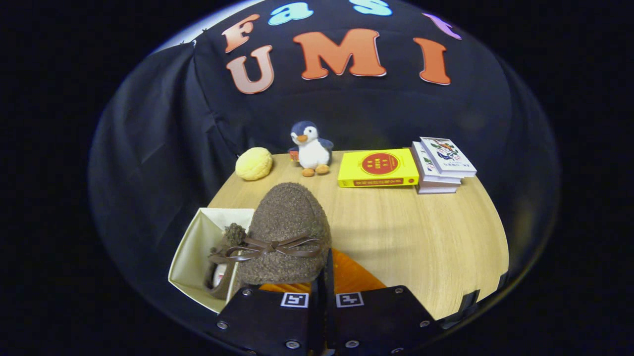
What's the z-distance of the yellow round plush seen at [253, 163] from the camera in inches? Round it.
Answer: ~25in
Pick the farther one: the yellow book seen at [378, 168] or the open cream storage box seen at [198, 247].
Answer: the yellow book
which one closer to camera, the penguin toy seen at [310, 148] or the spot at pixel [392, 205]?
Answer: the spot at pixel [392, 205]
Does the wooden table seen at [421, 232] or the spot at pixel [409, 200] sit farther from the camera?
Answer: the spot at pixel [409, 200]
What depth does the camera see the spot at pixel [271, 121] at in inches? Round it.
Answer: ~32in
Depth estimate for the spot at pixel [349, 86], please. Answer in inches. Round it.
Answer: ~23in
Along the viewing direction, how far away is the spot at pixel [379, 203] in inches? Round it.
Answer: ~19in
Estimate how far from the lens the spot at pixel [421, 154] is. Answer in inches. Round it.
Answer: ~21in
